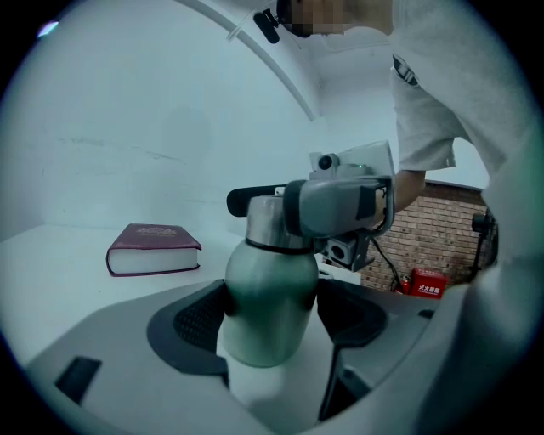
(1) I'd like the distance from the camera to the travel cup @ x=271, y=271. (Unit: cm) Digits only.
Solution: 8.3
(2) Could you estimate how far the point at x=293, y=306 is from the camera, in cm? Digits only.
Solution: 8.4
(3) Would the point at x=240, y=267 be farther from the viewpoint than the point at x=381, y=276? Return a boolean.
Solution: false
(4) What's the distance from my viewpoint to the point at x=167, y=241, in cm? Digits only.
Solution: 19.8
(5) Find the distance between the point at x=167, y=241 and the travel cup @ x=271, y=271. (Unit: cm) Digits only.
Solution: 22.6
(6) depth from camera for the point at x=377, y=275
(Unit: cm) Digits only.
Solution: 113.2
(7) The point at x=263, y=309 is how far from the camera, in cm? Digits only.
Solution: 8.1
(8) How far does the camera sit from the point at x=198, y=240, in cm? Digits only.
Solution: 40.0
